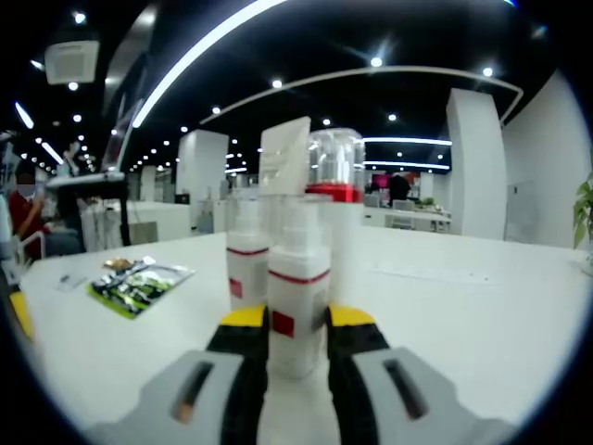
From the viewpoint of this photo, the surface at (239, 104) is 3.17 metres away.
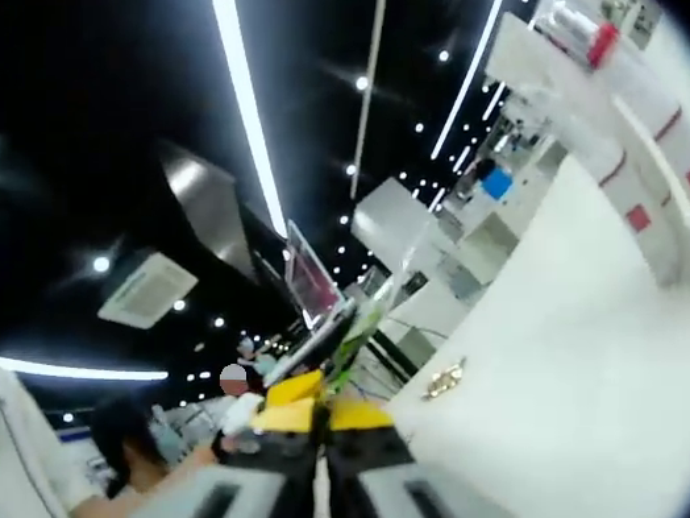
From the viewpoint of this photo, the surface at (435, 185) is 5.22 metres away.
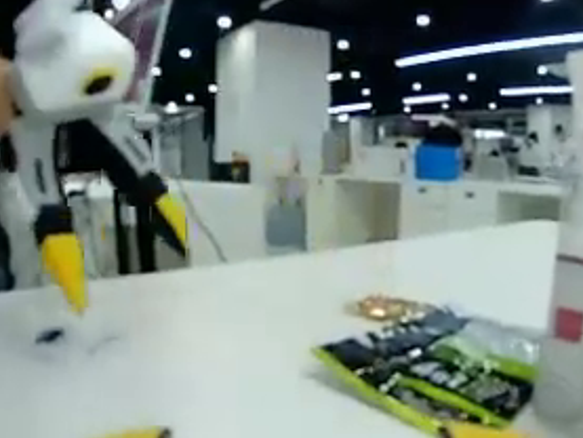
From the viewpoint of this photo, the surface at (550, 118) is 4.89 metres away.
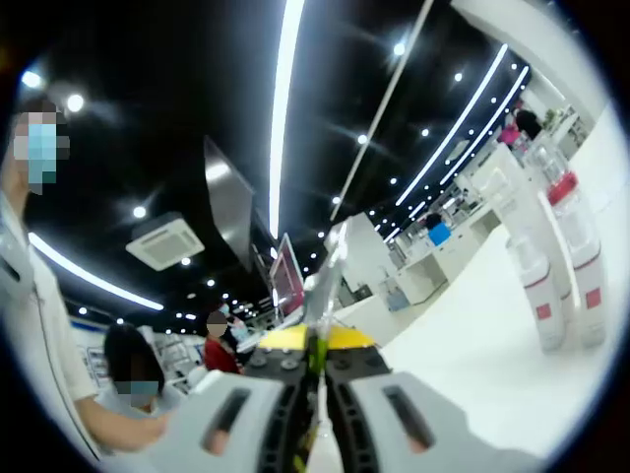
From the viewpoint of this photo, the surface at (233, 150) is 2.03 metres away.
